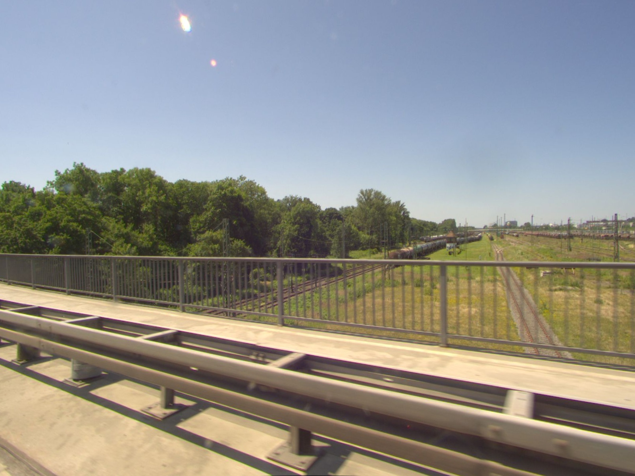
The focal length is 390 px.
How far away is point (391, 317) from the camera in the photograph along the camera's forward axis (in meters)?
44.4

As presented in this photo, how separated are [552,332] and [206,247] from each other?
158 feet

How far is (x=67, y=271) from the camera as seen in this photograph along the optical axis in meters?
9.81

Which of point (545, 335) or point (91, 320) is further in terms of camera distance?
point (545, 335)

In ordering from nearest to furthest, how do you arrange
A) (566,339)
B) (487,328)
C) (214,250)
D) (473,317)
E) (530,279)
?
(566,339) < (487,328) < (473,317) < (214,250) < (530,279)

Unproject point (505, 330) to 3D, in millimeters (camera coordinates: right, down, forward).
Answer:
(18281, 8688, 38255)

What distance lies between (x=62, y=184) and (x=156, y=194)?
18105mm

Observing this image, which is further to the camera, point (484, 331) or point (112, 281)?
point (484, 331)

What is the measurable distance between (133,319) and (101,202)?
80561mm

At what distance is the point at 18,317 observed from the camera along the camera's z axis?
3.91 m

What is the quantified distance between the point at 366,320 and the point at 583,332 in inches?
805

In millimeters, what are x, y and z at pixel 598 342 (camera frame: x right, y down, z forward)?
(23896, 8615, 33514)

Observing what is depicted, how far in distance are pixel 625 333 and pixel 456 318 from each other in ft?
48.0

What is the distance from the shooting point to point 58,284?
403 inches

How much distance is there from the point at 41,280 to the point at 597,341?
1572 inches

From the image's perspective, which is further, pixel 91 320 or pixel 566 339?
pixel 566 339

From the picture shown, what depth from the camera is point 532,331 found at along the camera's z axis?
129 feet

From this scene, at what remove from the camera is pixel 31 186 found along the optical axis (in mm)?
73018

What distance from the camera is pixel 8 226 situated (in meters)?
53.8

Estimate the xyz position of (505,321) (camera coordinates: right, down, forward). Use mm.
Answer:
(20222, 8639, 42292)

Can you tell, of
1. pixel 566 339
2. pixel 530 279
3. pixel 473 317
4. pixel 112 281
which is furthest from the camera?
pixel 530 279

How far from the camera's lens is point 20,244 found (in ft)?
164

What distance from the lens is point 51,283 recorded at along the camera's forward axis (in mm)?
10497
